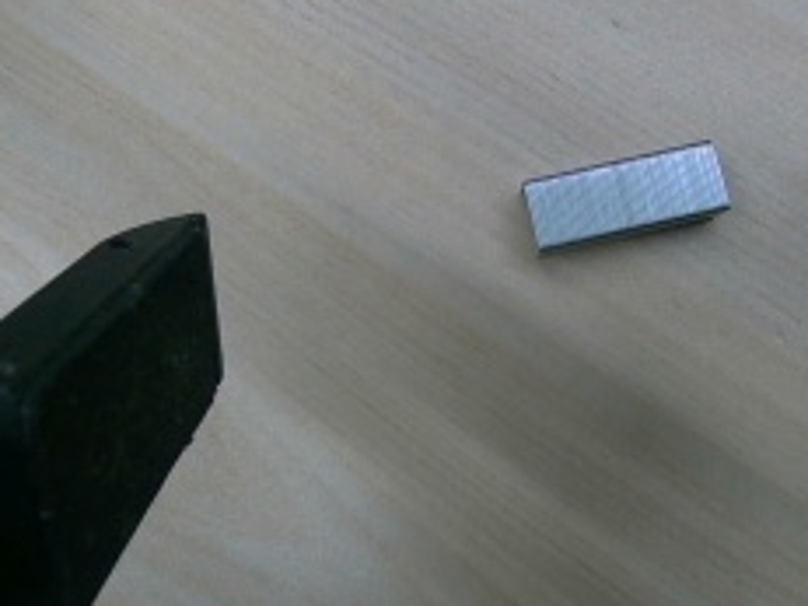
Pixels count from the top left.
**Is the width of the small silver staple block near (648, 194) smaller than 2.3 cm?**
Yes.

**Does the small silver staple block near (648, 194) need moving right or left to be centred horizontally in the frame?**
left

